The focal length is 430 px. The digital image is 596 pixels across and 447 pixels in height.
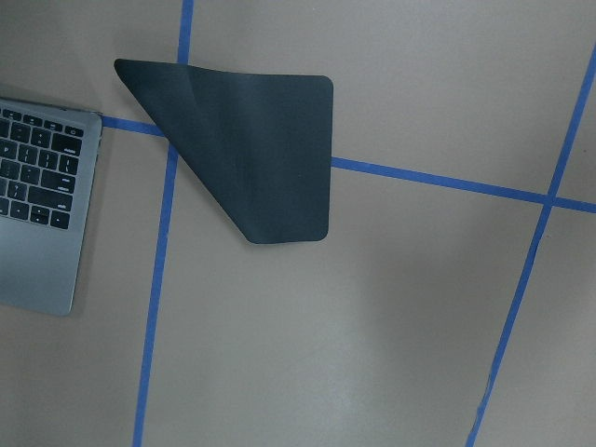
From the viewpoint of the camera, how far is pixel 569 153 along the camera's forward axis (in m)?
0.445

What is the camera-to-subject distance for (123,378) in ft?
1.573

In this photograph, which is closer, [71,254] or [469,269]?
[71,254]

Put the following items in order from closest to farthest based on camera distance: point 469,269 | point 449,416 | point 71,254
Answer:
point 71,254
point 469,269
point 449,416

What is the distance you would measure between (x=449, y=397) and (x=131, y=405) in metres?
0.370

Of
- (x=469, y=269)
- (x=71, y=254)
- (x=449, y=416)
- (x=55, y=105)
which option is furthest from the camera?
(x=449, y=416)

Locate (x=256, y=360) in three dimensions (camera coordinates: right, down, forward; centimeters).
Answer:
(-4.7, 15.7, 48.4)

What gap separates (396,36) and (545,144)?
0.191 metres

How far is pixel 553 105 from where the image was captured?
43.2 centimetres

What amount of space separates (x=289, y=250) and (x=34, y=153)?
0.263 m

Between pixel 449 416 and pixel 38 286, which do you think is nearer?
pixel 38 286

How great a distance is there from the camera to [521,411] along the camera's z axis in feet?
1.710

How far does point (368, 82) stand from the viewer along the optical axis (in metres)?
0.418

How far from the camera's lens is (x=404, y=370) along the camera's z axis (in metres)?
0.498

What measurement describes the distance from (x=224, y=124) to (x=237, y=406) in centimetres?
32.0

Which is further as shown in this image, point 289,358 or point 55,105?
point 289,358

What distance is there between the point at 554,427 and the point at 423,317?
0.776ft

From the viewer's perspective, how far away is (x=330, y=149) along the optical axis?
430mm

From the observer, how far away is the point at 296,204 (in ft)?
1.435

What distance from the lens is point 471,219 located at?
457 millimetres

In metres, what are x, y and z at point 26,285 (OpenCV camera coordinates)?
(-0.279, 0.065, 0.440)

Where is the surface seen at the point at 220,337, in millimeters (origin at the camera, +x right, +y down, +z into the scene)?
(-86, 128, 475)

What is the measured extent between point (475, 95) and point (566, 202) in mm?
156
